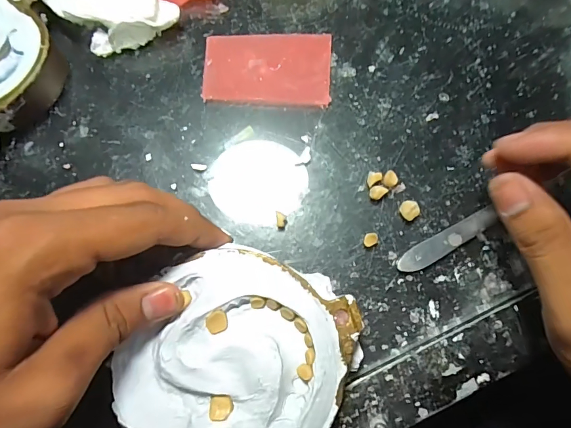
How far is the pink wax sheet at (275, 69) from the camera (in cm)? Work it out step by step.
Edge pixels: (204, 67), (330, 70)
True size ≈ 7.7 cm
Apparent size = √((330 − 204)² + (70 − 67)²) = 126 px
Focal length ≈ 390 px
Depth = focal length × true size / apparent size = 390 × 7.7 / 126 = 23.8 cm
